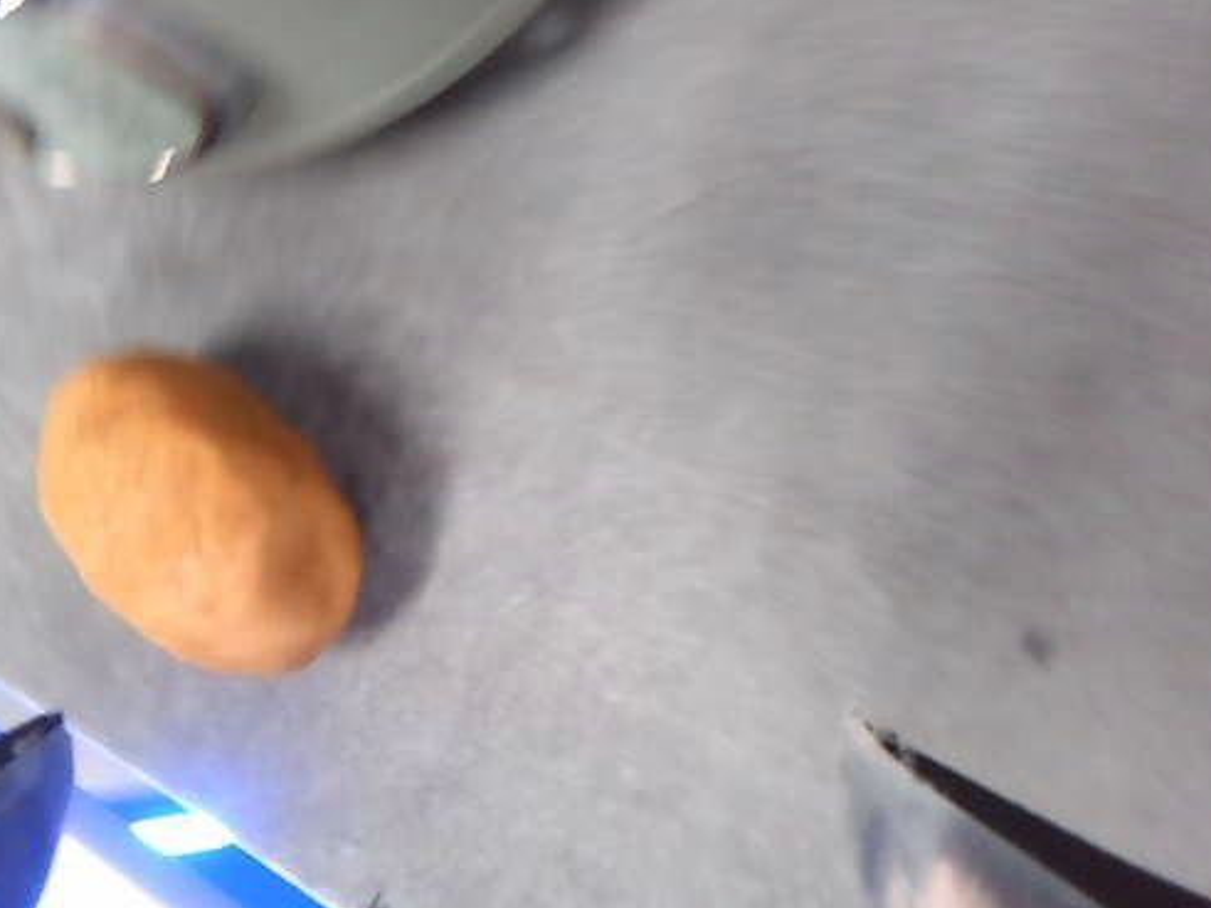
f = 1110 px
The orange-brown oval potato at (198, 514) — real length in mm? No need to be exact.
Approx. 90 millimeters.
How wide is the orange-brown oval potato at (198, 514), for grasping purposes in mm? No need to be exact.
Approx. 59 millimeters.
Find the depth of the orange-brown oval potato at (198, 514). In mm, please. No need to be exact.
Approx. 247 millimeters.
